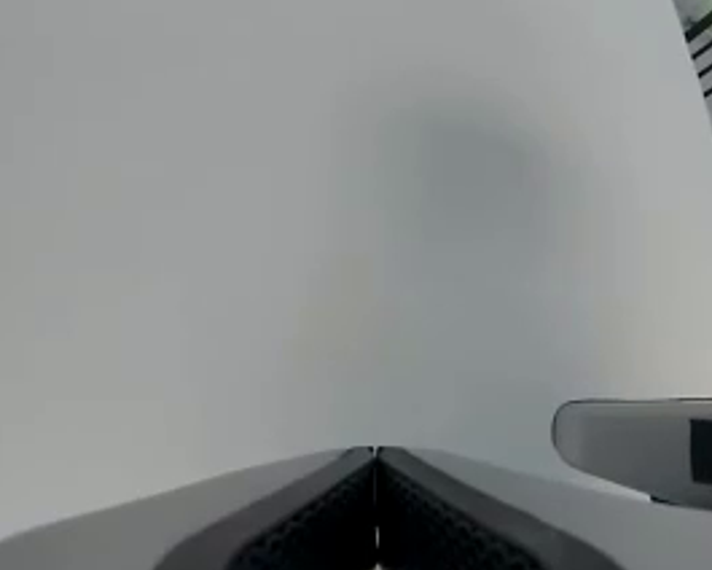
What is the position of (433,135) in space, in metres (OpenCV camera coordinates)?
(0.089, -0.171, 0.439)

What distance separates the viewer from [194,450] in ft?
1.130

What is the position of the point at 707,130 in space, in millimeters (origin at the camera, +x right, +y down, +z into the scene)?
(643, -274, 561)

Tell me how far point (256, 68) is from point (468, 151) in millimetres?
260

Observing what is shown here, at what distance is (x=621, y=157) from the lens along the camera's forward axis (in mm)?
494

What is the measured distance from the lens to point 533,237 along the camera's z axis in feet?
1.454

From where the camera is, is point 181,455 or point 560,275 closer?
point 181,455

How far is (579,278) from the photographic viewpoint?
0.448 m

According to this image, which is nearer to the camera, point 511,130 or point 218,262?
point 218,262

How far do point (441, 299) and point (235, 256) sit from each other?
0.211 m

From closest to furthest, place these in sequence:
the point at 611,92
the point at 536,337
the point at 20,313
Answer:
1. the point at 20,313
2. the point at 536,337
3. the point at 611,92

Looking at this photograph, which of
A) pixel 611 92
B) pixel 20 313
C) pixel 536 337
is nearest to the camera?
pixel 20 313

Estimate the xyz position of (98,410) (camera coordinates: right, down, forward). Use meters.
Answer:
(-0.234, 0.116, 0.332)

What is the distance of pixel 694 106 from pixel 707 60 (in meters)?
3.000

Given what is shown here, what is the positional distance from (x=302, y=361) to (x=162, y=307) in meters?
0.139

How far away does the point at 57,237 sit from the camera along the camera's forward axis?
344 mm

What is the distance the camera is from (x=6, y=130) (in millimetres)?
343

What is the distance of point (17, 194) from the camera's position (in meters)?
0.340

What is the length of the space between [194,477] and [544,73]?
0.636 meters

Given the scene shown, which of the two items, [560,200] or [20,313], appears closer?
[20,313]

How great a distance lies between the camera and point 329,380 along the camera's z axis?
379mm

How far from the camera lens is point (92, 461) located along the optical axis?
32.3 cm

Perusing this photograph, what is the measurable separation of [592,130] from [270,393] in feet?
1.737
